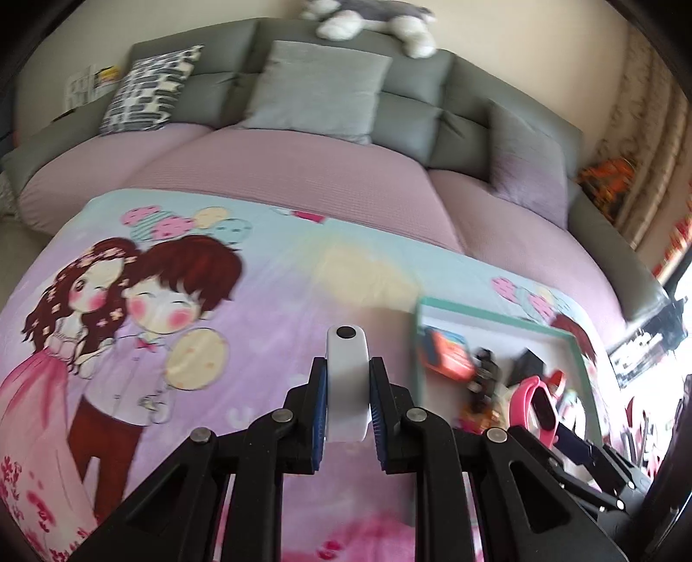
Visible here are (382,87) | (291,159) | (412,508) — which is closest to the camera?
(412,508)

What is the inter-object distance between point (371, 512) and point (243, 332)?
0.194m

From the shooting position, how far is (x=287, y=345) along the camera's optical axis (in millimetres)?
238

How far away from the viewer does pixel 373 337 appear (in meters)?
0.266

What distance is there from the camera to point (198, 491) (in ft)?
0.149

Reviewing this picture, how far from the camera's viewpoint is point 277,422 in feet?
0.248

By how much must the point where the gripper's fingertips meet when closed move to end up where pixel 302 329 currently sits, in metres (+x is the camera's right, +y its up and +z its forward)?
(-0.041, 0.005, 0.123)

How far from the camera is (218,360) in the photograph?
213 millimetres

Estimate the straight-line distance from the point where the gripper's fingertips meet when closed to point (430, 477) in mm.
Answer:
82

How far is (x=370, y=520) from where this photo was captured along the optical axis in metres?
0.151

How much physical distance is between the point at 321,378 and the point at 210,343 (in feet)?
0.537

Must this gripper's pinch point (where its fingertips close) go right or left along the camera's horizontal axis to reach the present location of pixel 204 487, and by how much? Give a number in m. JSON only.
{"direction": "left", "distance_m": 0.036}

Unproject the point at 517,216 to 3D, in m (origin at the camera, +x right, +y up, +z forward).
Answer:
(0.504, 0.238, 0.631)

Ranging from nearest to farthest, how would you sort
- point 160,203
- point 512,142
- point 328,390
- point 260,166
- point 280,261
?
point 328,390, point 280,261, point 160,203, point 260,166, point 512,142

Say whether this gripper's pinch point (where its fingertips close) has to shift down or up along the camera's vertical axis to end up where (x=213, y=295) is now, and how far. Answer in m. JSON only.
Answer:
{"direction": "up", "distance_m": 0.037}

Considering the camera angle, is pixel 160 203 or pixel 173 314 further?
pixel 160 203

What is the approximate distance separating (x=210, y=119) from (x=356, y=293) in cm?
95.4

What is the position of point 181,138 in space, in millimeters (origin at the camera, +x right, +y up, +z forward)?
(-516, 507, 611)

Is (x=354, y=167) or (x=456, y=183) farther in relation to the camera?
(x=456, y=183)

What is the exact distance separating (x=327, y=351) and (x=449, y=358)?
0.451 feet

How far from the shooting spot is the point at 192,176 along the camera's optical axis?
16.61 inches

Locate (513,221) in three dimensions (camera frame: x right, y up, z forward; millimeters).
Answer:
(459, 209, 596)

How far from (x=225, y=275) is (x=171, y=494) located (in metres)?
0.252

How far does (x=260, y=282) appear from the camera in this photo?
0.901 ft

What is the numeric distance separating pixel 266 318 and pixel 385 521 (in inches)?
8.37

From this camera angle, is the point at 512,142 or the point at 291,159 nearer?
the point at 291,159

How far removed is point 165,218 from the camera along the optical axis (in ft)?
1.002
